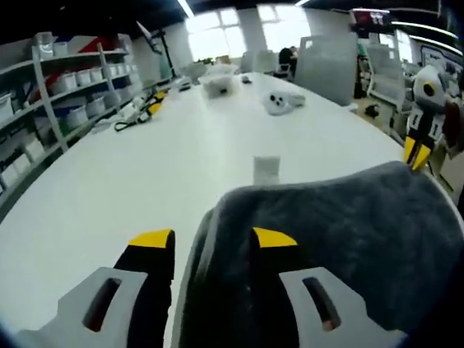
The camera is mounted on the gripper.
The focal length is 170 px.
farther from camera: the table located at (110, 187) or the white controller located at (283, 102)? the white controller
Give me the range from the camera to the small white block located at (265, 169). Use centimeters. 17.6 cm
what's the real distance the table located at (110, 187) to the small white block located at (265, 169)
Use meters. 0.281 m
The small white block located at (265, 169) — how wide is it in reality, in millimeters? 28 mm
